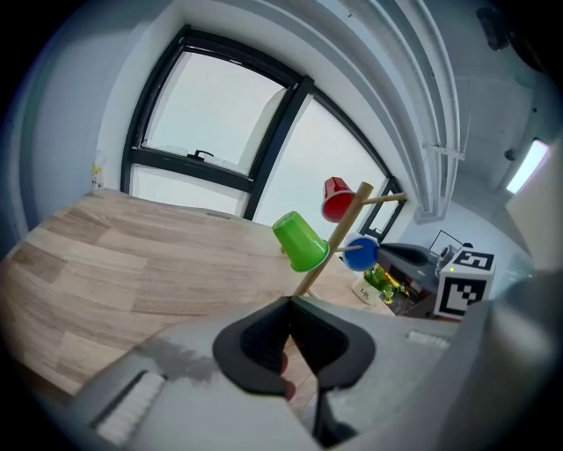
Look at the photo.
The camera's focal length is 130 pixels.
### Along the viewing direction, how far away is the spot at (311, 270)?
It's roughly 9.2 inches from the lens.

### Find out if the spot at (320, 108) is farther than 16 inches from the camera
yes

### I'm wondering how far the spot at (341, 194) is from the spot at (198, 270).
Around 14.9 inches, point to point.

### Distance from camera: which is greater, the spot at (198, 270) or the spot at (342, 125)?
It would be the spot at (342, 125).

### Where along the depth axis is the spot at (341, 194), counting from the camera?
7.9 inches, roughly.

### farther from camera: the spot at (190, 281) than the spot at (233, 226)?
no

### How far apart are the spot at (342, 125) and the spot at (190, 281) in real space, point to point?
Estimated: 57.9 inches.

